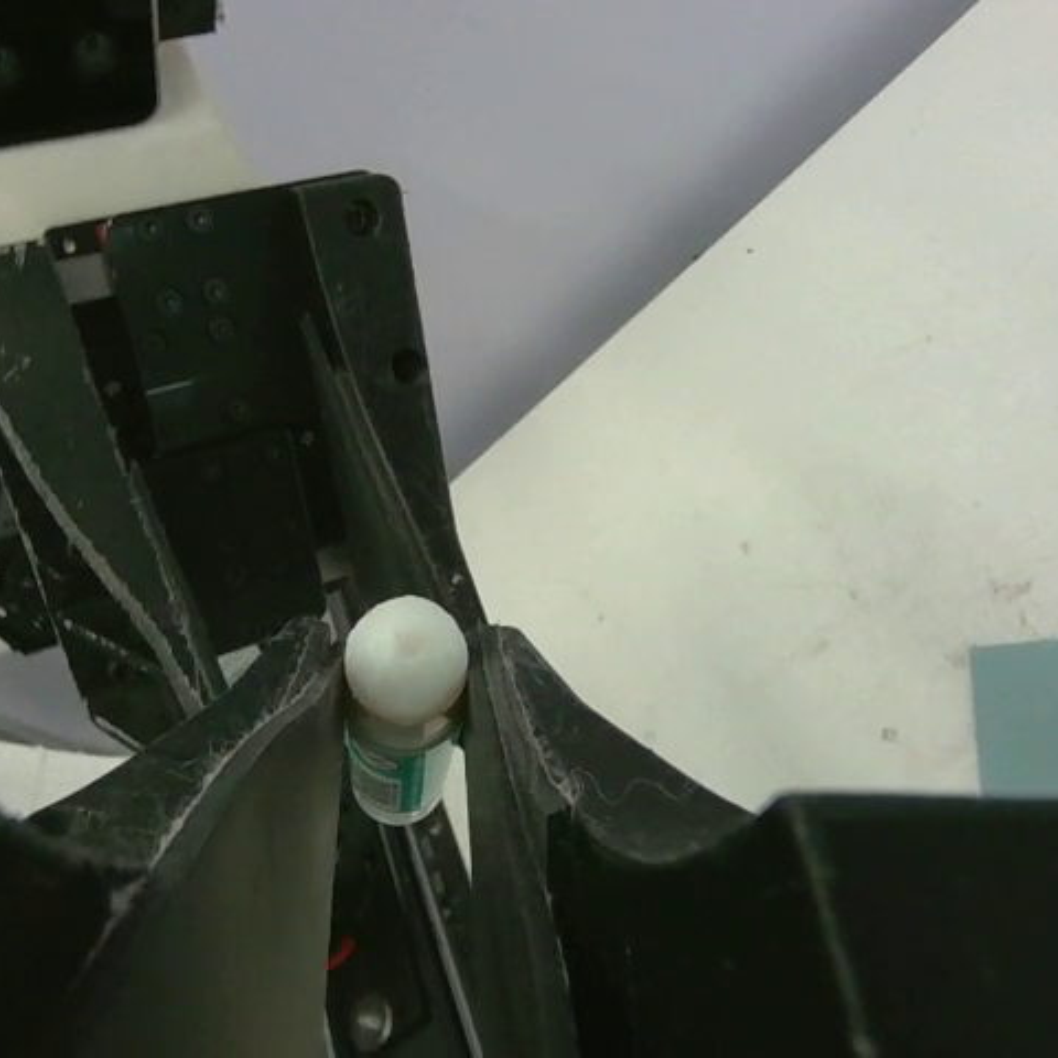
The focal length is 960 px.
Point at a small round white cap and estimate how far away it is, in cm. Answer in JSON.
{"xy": [406, 649], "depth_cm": 13.1}
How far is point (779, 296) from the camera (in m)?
0.62
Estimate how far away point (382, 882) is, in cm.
59.4
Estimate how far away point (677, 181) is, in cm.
68.9
